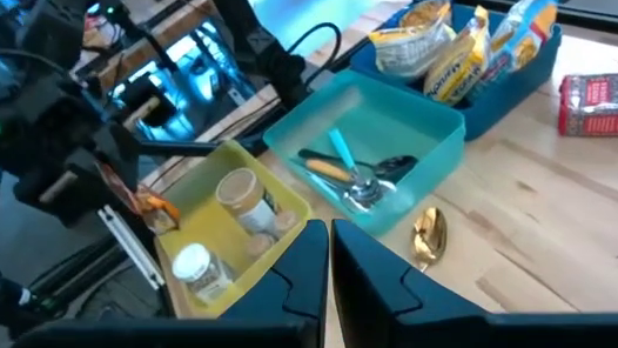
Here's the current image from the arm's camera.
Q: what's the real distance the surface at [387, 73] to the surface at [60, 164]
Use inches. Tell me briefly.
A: The surface at [60, 164] lies at a distance from the surface at [387, 73] of about 18.5 in.
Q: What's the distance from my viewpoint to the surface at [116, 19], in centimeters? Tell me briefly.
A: The distance from the camera to the surface at [116, 19] is 151.5 cm.
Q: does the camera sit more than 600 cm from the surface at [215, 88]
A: No.
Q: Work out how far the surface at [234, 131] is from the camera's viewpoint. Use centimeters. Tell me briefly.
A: The range from the camera to the surface at [234, 131] is 77.5 cm.
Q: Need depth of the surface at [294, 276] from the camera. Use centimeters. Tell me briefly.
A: Relative to the camera, the surface at [294, 276] sits at a depth of 7.2 cm.
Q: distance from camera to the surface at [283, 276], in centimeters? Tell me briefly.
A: From the lens, the surface at [283, 276] is about 7.2 cm away.
